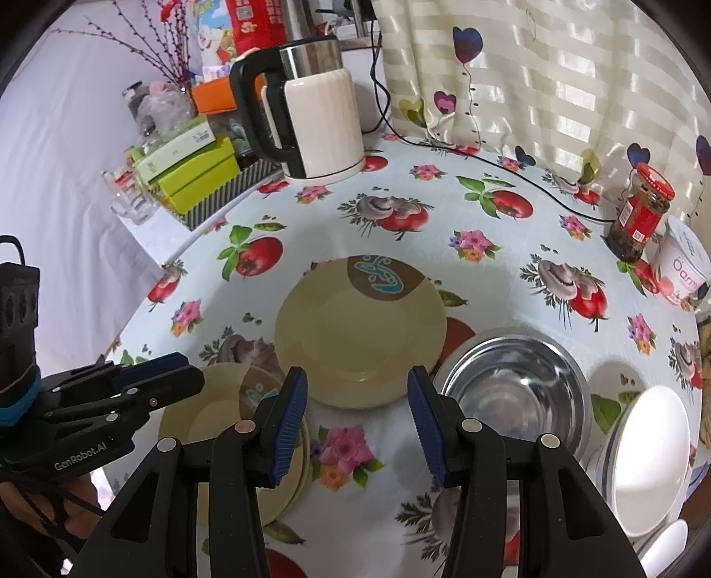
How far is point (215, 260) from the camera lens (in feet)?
1.123

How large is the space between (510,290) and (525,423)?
0.133 metres

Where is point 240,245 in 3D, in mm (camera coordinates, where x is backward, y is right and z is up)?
(-349, -158, 79)

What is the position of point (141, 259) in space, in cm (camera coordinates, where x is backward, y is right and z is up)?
(-86.8, -88.4, 17.7)

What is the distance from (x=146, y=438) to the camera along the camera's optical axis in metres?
0.209

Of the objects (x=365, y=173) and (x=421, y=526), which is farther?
(x=365, y=173)

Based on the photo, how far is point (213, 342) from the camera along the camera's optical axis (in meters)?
0.267

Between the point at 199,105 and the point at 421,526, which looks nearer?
the point at 421,526

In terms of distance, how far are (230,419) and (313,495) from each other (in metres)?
0.098

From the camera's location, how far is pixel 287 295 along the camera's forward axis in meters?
0.284

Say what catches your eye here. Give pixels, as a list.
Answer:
- curtain (533, 89)

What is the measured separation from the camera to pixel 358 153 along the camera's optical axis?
15.57 inches

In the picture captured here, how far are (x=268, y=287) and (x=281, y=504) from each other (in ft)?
0.726

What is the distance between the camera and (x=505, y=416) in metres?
0.181

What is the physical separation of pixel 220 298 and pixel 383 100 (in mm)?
446

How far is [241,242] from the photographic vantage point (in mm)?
354

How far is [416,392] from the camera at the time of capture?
10.2cm

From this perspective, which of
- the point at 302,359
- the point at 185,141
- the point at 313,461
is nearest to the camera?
the point at 313,461
